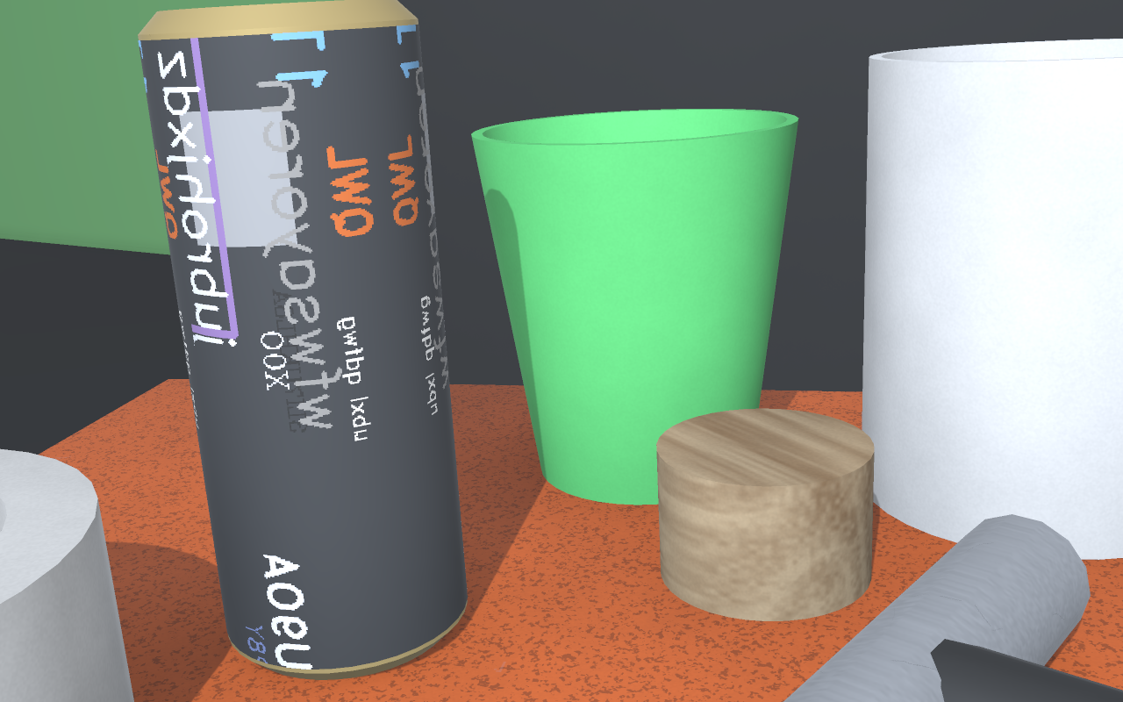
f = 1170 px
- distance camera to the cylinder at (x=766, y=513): 25 centimetres.
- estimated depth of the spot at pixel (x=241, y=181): 21 centimetres.
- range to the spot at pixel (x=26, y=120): 440 centimetres.
